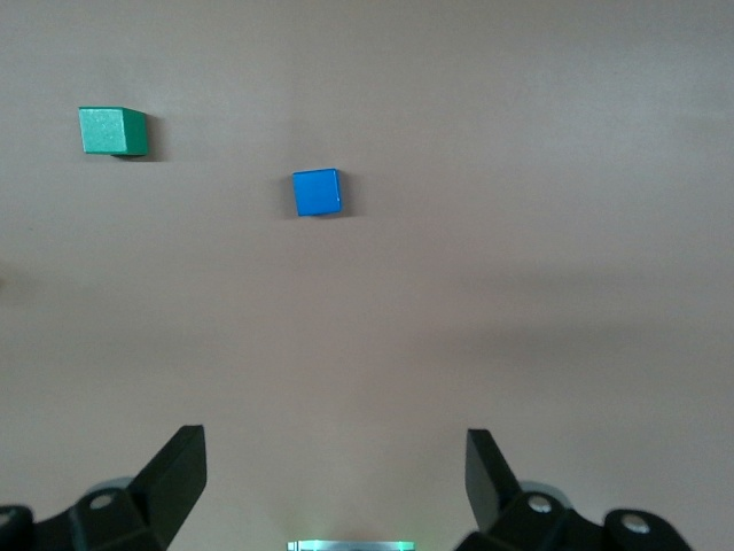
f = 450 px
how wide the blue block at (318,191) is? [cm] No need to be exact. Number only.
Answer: 5
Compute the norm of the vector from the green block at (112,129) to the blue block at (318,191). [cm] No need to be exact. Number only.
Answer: 23
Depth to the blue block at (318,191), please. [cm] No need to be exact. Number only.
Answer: 51
